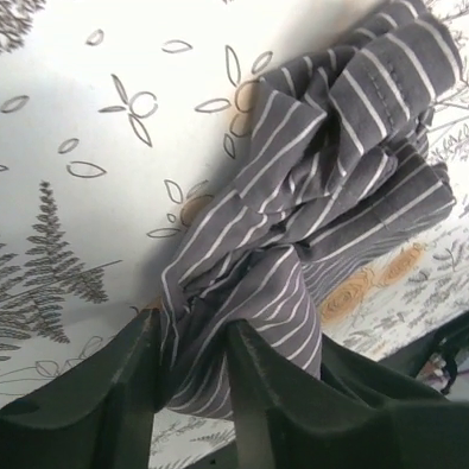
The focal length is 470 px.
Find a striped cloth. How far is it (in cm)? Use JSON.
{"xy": [336, 184], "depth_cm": 12.0}
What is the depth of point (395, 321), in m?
0.309
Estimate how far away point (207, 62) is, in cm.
11.1
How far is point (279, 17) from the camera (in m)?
0.114
